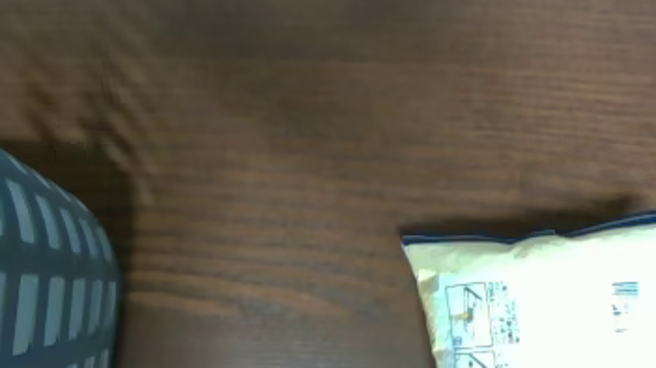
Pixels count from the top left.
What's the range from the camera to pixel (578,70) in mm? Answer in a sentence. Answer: The camera sees pixel (578,70) at a depth of 341 millimeters.
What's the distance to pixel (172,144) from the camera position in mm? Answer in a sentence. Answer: The photo places pixel (172,144) at a depth of 339 millimeters.
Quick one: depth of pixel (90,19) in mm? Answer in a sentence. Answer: The distance between the lens and pixel (90,19) is 352 millimeters.
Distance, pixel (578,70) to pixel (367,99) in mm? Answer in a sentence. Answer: The actual distance between pixel (578,70) and pixel (367,99) is close to 121 millimeters.
